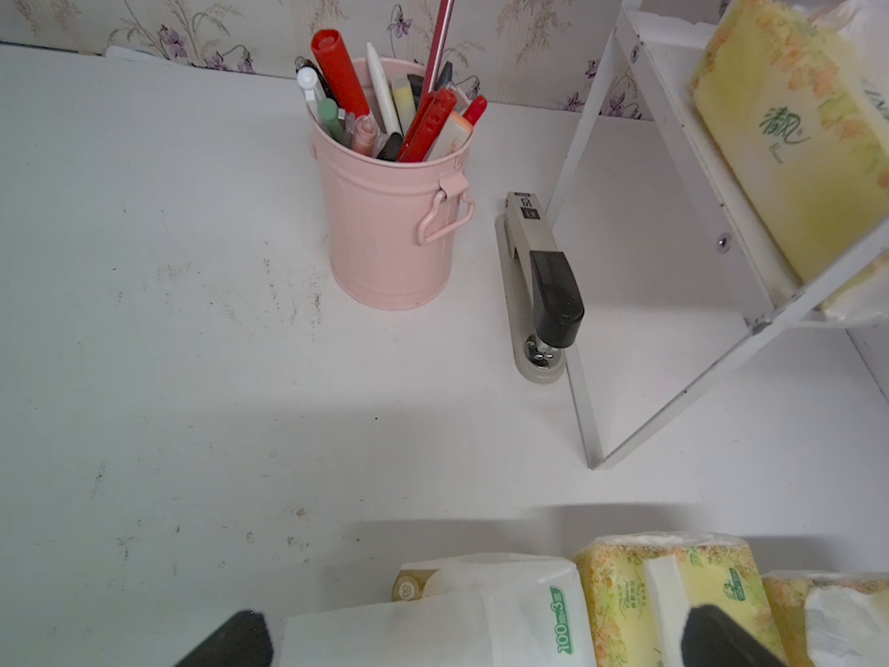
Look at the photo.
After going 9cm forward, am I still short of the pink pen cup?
Yes.
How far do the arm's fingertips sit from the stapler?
22.3cm.
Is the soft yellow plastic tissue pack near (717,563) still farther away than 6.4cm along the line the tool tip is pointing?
Yes.
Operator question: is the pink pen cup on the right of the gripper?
No.
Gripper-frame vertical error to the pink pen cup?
Up: 6.0cm.
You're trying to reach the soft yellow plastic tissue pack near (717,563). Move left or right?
Right.
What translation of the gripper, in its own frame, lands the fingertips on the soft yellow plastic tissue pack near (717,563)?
Right: 12.6cm, down: 9.7cm, forward: 10.3cm.
